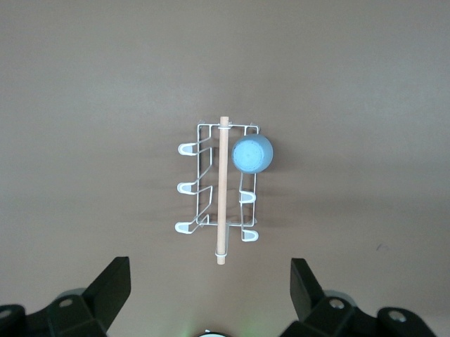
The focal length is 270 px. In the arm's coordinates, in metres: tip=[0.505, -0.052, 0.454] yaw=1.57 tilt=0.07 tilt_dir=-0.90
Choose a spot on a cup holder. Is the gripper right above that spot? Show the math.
Cup holder: at (223, 189)
Going straight down, the gripper lands at: (233, 172)
Error right in the image ≈ -0.012 m
Error up in the image ≈ -0.005 m
Image right, in the arm's axes = (cos(yaw), sin(yaw)) = (cos(1.57), sin(1.57)) = (0.001, 1.000)
Image up, in the arm's axes = (-sin(yaw), cos(yaw)) = (-1.000, 0.001)
Move = error right × image right + error up × image up = -0.012 × (0.001, 1.000) + (-0.005) × (-1.000, 0.001) = (0.005, -0.012) m
Target = tip + move = (0.505, -0.052) + (0.005, -0.012) = (0.510, -0.064) m
Distance to move = √(0.005² + (-0.012)²) = 0.013 m
Lined up (within 0.02 m)? 0.013 < 0.02, so yes
